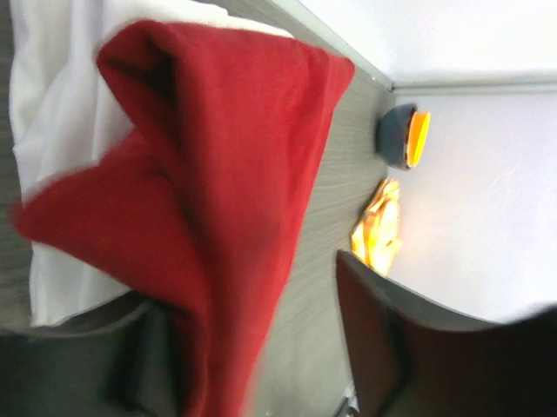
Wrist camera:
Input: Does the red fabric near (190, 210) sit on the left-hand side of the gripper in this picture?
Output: Yes.
